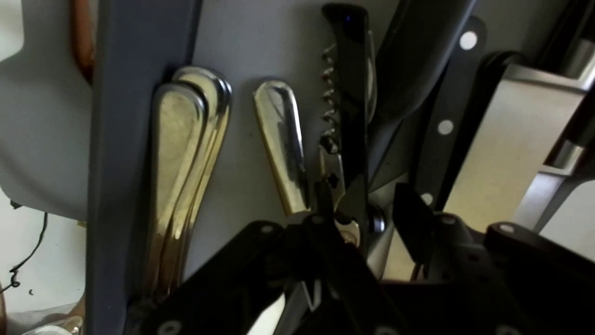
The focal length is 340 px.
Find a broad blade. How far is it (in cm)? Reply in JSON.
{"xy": [502, 149], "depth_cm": 16.2}
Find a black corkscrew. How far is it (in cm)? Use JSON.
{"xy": [352, 107], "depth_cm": 15.3}
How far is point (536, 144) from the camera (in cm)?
16.0
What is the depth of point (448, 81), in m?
0.155
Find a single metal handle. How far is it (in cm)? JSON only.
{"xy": [280, 139], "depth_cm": 16.9}
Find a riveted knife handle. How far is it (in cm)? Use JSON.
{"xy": [446, 117], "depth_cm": 16.1}
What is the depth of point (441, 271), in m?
0.104
